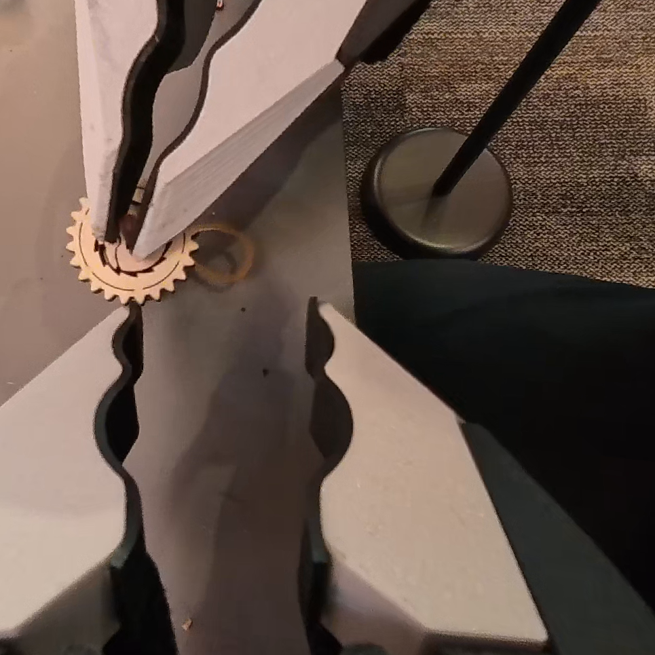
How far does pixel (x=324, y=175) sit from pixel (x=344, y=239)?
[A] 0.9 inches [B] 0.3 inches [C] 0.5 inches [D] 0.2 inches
A
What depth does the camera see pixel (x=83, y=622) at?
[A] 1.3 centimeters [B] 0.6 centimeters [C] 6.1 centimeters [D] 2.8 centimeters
C
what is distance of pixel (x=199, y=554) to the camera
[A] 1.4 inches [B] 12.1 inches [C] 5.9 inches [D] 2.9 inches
C
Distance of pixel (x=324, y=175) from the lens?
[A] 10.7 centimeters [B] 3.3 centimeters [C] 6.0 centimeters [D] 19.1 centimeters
D
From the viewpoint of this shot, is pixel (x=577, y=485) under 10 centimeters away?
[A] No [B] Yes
A
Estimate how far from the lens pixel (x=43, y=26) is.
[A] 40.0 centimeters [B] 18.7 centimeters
B
